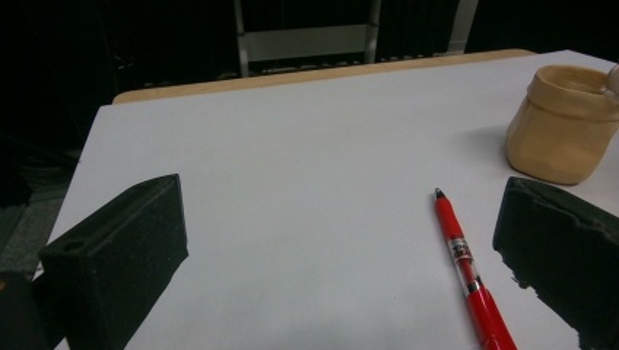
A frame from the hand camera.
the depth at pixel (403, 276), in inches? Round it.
8 inches

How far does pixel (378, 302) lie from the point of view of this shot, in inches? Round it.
7 inches

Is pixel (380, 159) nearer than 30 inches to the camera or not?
Yes

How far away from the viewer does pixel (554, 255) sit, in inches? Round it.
3 inches

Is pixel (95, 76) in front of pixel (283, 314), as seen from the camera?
No

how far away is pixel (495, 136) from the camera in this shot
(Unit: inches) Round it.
13 inches

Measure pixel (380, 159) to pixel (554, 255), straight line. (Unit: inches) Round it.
9 inches

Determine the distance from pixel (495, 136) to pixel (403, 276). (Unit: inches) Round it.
9 inches

